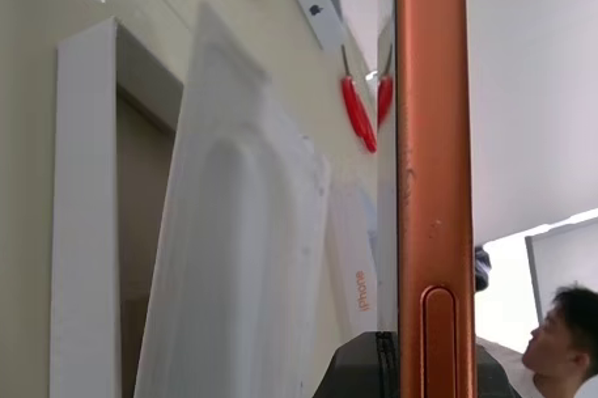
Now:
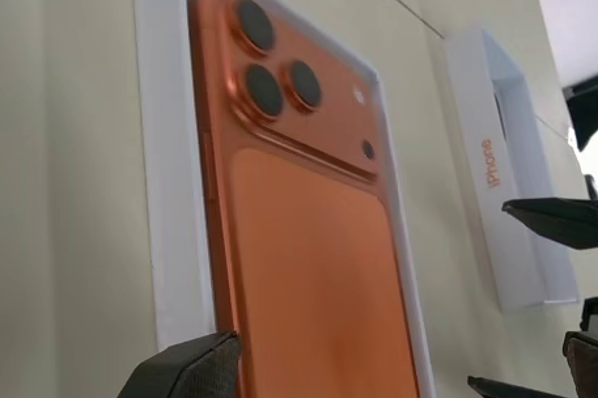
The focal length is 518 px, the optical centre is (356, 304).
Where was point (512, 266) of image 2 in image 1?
hidden
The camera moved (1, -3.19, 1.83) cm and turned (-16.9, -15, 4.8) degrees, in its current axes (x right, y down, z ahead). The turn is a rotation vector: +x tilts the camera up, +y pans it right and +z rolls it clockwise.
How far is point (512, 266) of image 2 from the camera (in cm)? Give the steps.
In image 1: hidden, so can't triangulate
Estimated depth ≈ 32.3 cm
